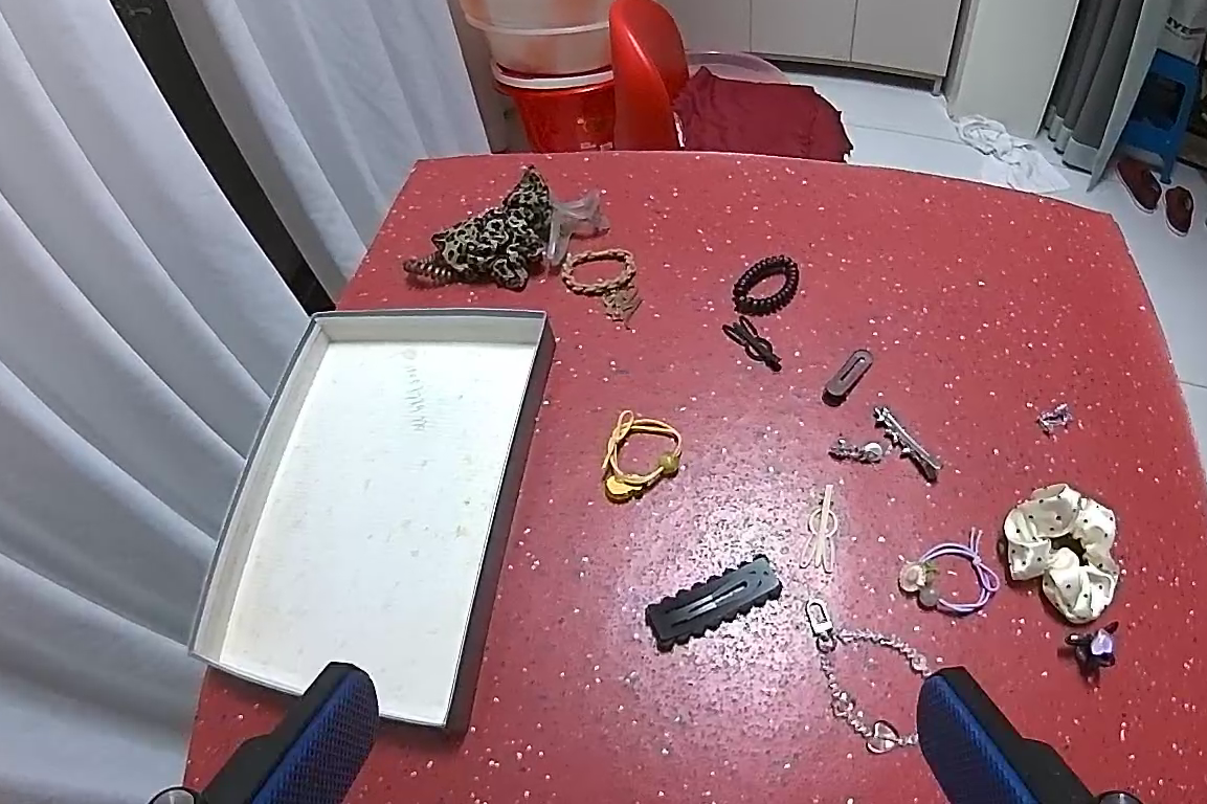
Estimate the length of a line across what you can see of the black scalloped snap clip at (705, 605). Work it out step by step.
Real size ≈ 7.9 cm
Edge pixels: (652, 630), (775, 573)
Apparent size = √((775 - 652)² + (630 - 573)²) = 136 px
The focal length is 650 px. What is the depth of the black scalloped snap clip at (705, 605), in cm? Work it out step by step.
Depth = focal length · real size / apparent size = 650 · 7.9 / 136 = 37.8 cm
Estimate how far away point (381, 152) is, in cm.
80.2
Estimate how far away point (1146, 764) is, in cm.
29.6
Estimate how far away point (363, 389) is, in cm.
46.8
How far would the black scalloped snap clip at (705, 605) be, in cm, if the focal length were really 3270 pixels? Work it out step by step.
Depth = focal length · real size / apparent size = 3270 · 7.9 / 136 = 189.9 cm
